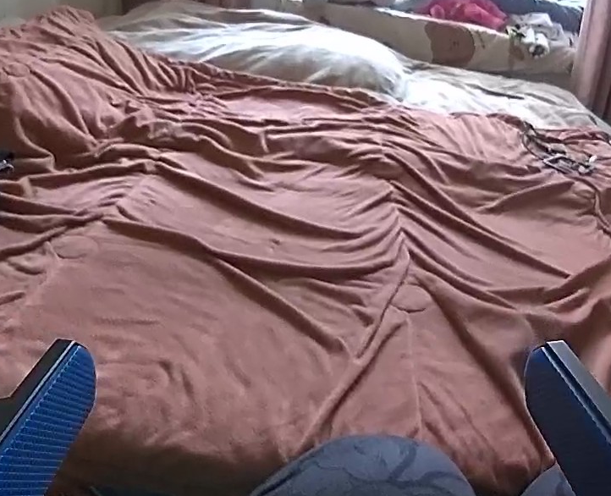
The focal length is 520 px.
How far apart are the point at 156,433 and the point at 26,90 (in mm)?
618

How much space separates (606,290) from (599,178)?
0.422 meters

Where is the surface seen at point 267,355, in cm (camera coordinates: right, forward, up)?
(-3.4, 46.2, -9.8)

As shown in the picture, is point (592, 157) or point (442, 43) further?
point (442, 43)

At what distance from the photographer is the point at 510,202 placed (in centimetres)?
81.5

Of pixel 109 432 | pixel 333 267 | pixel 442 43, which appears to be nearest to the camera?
pixel 109 432

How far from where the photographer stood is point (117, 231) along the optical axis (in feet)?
2.009

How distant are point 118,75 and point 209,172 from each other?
0.408 metres

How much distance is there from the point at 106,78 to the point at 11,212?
438 mm

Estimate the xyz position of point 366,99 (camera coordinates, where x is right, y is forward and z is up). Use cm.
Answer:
(14.6, 118.9, 34.9)

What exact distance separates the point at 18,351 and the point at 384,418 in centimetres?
31.9

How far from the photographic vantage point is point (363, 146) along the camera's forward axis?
36.26 inches

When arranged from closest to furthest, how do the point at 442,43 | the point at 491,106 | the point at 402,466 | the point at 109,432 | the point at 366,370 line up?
the point at 402,466 → the point at 109,432 → the point at 366,370 → the point at 491,106 → the point at 442,43

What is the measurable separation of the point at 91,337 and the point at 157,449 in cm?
13.8

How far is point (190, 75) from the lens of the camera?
1.141 m

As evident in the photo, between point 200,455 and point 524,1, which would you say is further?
point 524,1

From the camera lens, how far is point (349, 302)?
21.54 inches

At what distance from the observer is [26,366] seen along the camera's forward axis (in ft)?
1.295

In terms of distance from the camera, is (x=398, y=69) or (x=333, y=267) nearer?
(x=333, y=267)

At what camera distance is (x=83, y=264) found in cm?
54.2

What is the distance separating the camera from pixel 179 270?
22.07 inches

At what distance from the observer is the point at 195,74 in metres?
1.146

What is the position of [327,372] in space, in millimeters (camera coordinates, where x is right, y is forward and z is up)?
(19, 449, -110)
